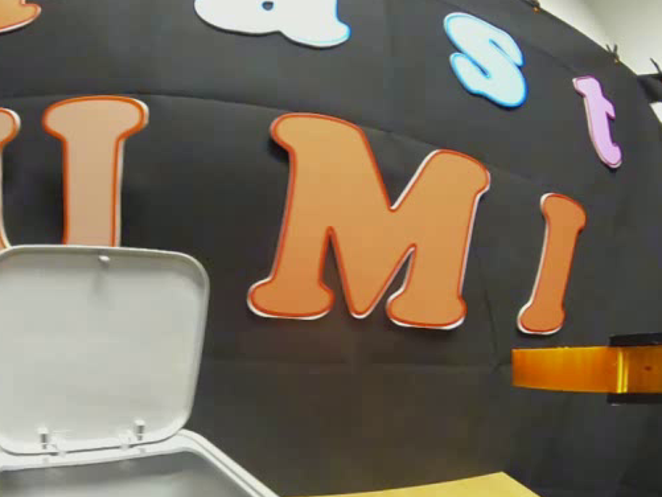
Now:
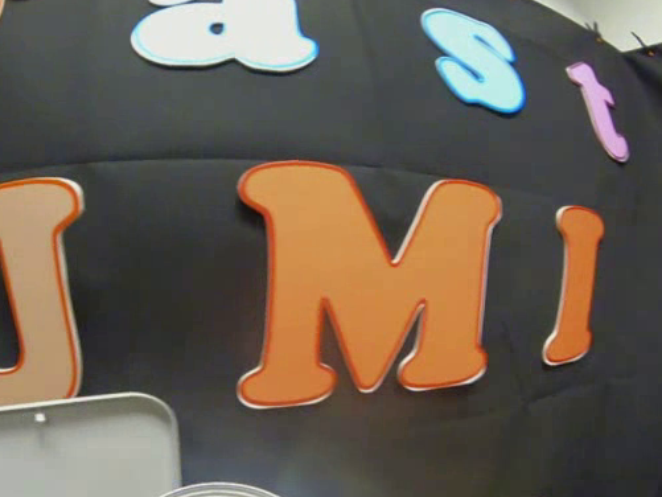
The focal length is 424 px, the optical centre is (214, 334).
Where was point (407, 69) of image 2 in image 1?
[424, 58]
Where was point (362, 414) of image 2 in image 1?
[352, 341]
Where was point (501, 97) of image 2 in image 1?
[504, 93]
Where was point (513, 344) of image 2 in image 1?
[491, 304]
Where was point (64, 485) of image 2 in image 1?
[103, 333]
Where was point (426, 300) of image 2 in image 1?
[416, 245]
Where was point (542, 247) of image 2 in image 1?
[525, 224]
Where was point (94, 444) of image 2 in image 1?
[137, 298]
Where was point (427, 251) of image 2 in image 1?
[421, 204]
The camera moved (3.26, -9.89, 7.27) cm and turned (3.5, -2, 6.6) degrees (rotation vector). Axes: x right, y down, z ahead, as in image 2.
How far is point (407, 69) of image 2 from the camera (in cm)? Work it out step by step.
In image 1: (424, 58)
Lens distortion: too large to triangulate
Depth by eye ≈ 43.4 cm
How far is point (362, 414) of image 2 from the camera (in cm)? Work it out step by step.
In image 1: (352, 341)
Lens distortion: too large to triangulate
Depth by eye ≈ 53.2 cm
